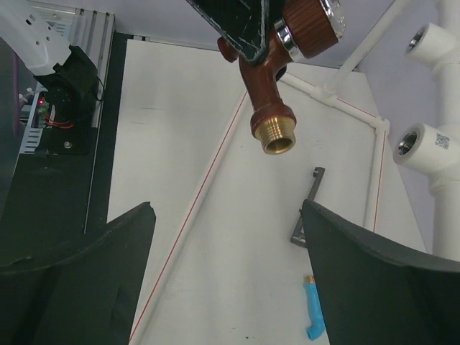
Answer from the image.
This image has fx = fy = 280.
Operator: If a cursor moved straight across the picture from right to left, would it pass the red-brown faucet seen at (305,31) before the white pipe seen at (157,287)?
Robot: yes
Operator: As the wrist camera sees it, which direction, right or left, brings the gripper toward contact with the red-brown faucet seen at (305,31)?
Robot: right
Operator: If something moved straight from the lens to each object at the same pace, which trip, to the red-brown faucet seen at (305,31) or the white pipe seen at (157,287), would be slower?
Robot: the white pipe
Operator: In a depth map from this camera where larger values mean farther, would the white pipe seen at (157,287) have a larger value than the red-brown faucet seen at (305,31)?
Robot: yes
